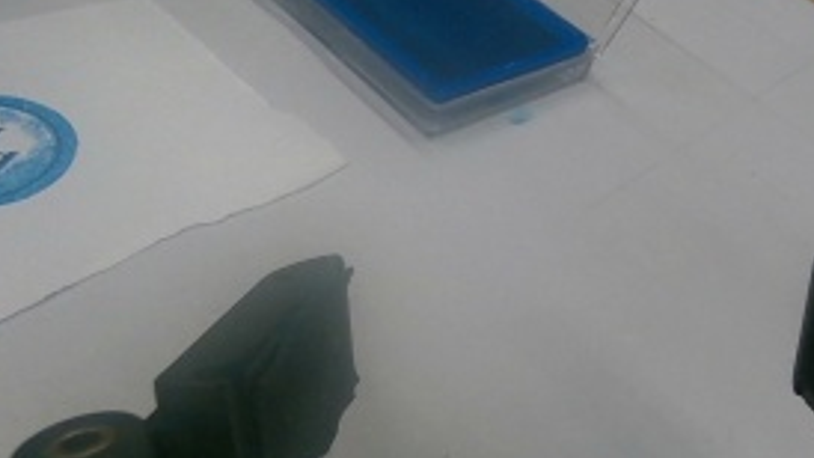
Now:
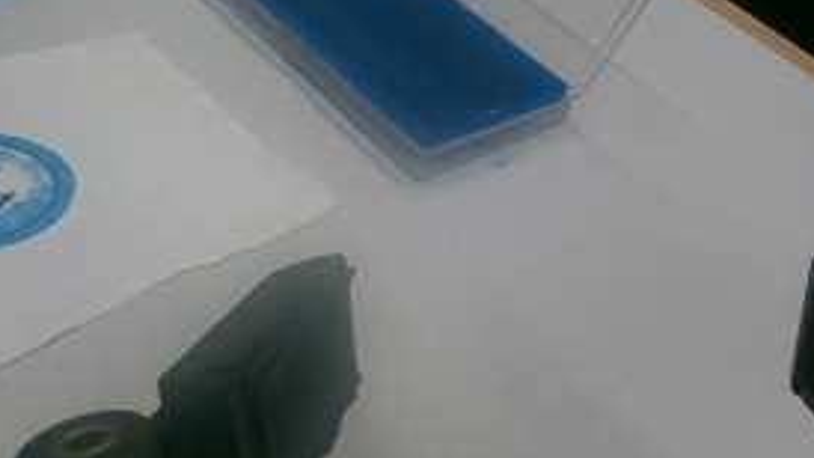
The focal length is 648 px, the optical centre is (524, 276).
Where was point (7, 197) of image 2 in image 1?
[9, 156]
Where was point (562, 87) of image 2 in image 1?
[583, 40]
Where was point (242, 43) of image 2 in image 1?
[251, 3]
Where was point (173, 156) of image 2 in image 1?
[178, 115]
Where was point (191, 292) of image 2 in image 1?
[192, 250]
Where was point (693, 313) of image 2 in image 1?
[723, 272]
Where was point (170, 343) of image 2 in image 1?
[169, 301]
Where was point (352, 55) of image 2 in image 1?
[361, 10]
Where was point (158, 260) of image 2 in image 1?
[159, 218]
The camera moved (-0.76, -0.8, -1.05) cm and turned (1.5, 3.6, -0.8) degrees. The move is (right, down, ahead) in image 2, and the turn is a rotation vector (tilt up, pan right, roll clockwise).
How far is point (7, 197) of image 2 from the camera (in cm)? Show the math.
Same point in image 1: (9, 156)
Lens distortion: small
Without the rotation = (9, 156) rotated by (-1.5, -3.6, 0.8) degrees = (-57, 160)
Parallax in x = -57 − 7 = -64 px
Pixels from centre = -57 − 524 = -581 px
Depth = (focal length × move right − pixels from centre × move ahead) ÷ parallax = (648 × (-0.76) − (-581) × (-1.05)) ÷ (-64) = (-492.48 − 610.05) ÷ (-64) = -1102.53 ÷ (-64) = 17.2 cm
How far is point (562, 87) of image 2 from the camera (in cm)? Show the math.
Same point in image 1: (583, 40)
Lens distortion: small
Without the rotation = (583, 40) rotated by (-1.5, -3.6, 0.8) degrees = (545, 60)
Parallax in y = 60 − 87 = -27 px
Pixels from centre = 60 − 276 = -216 px
Depth = (focal length × move down − pixels from centre × move ahead) ÷ parallax = (648 × (-0.8) − (-216) × (-1.05)) ÷ (-27) = (-518.4 − 226.8) ÷ (-27) = -745.2 ÷ (-27) = 27.6 cm
